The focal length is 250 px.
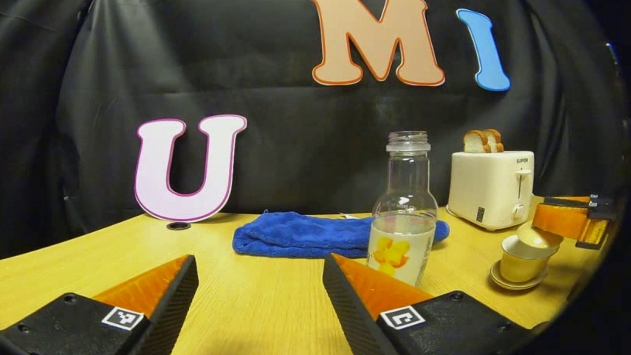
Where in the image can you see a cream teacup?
(524, 261)

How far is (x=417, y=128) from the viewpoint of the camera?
56.9 centimetres

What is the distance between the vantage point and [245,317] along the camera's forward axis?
0.635ft

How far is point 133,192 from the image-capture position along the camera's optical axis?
19.03 inches

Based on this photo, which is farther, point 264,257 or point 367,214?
point 367,214

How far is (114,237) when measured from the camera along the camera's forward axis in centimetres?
32.2

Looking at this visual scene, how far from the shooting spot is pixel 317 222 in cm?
43.8

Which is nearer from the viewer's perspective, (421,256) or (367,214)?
(421,256)

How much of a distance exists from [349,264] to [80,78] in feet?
2.547

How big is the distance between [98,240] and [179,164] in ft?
0.949

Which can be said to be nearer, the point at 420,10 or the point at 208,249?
the point at 208,249

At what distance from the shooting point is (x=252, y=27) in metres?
0.471

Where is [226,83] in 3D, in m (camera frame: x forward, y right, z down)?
(0.502, -0.198, -0.244)

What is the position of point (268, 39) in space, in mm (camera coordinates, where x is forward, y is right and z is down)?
(482, -95, -362)

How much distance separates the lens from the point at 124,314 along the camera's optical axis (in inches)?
2.22

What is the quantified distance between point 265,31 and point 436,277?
62.3cm

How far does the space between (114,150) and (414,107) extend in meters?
0.752

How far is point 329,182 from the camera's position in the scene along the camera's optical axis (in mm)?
569
